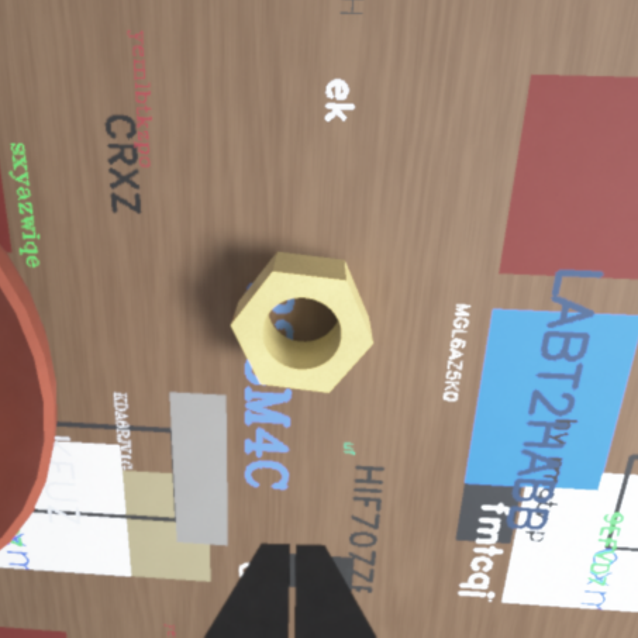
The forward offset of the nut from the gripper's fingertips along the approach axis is 4 inches.
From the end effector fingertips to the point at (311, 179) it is 5 inches.
